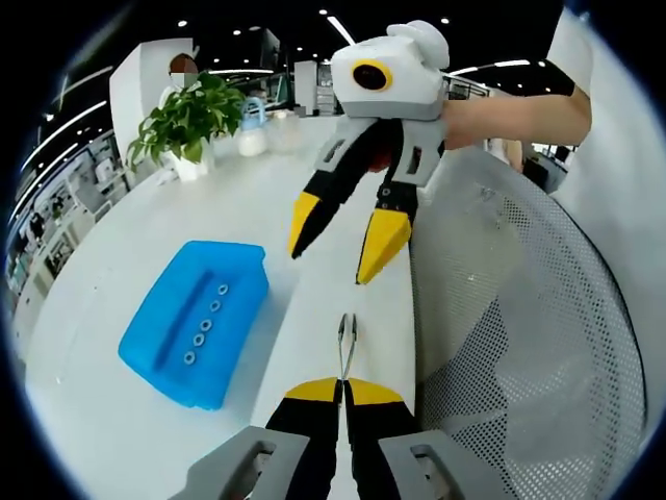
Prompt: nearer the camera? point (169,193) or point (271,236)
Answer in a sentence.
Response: When point (169,193) and point (271,236) are compared by distance to the camera, the closer is point (271,236).

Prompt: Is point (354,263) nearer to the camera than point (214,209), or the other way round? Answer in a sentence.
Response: Of point (214,209) and point (354,263), the lower depth value goes to point (354,263).

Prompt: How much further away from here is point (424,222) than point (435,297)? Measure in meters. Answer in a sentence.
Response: The front-to-back separation from point (435,297) back to point (424,222) is 0.057 meters.

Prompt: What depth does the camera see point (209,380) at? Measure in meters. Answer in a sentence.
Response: The camera is separated from point (209,380) by 0.134 meters.

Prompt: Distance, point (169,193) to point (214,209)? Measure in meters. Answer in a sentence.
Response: The segment joining point (169,193) and point (214,209) has a length of 0.312 meters.

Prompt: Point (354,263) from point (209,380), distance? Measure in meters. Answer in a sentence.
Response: Point (354,263) and point (209,380) are 0.208 meters apart.

